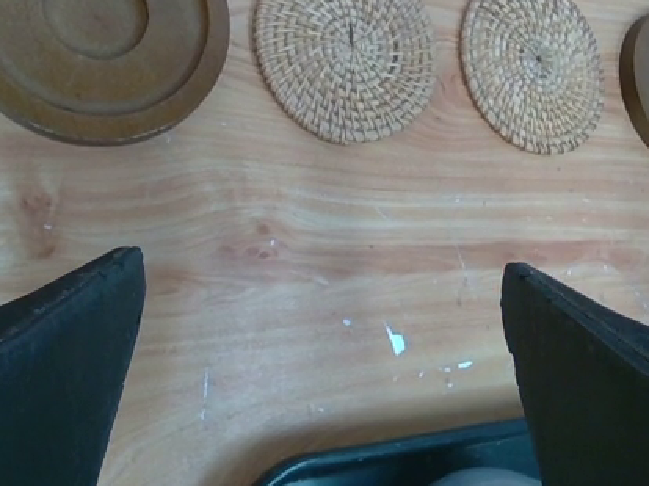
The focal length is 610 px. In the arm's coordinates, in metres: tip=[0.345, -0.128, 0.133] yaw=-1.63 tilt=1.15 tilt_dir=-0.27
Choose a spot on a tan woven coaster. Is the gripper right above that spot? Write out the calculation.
Tan woven coaster: pixel (342, 30)
Going straight down, the gripper lands at: (202, 294)
Error right in the image: about 0.057 m
Error up in the image: about 0.129 m
Image right, in the arm's axes = (cos(yaw), sin(yaw)) = (cos(-1.63), sin(-1.63)) = (-0.059, -0.998)
Image up, in the arm's axes = (-sin(yaw), cos(yaw)) = (0.998, -0.059)
Move = error right * image right + error up * image up = 0.057 * (-0.059, -0.998) + 0.129 * (0.998, -0.059) = (0.125, -0.064) m
Target = tip + move = (0.345, -0.128) + (0.125, -0.064) = (0.470, -0.192) m
Distance to move = sqrt(0.125^2 + (-0.064)^2) = 0.140 m
Lined up (within 0.02 m)? 0.140 >= 0.02, so no
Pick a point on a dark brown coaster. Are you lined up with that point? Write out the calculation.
Dark brown coaster: pixel (85, 11)
Going straight down, the gripper lands at: (202, 294)
Error right in the image: about -0.059 m
Error up in the image: about 0.110 m
Image right, in the arm's axes = (cos(yaw), sin(yaw)) = (cos(-1.63), sin(-1.63)) = (-0.059, -0.998)
Image up, in the arm's axes = (-sin(yaw), cos(yaw)) = (0.998, -0.059)
Move = error right * image right + error up * image up = -0.059 * (-0.059, -0.998) + 0.110 * (0.998, -0.059) = (0.113, 0.052) m
Target = tip + move = (0.345, -0.128) + (0.113, 0.052) = (0.458, -0.076) m
Distance to move = sqrt(0.113^2 + 0.052^2) = 0.124 m
Lined up (within 0.02 m)? 0.124 >= 0.02, so no
